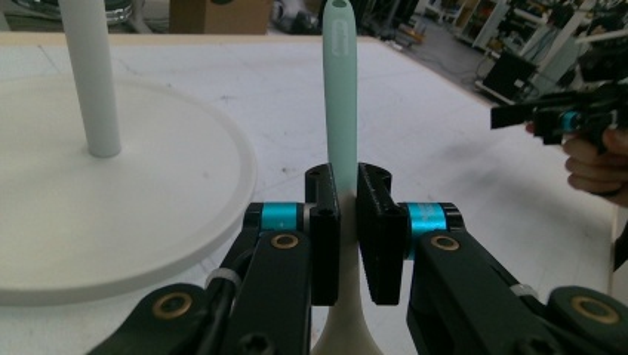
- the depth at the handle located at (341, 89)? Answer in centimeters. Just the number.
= 11.1
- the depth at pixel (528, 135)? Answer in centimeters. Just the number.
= 56.1
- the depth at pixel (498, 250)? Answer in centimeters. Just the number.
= 28.7
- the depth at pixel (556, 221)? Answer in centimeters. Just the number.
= 36.2
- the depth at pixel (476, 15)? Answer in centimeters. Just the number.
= 451.6
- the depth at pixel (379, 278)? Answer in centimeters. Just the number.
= 8.2
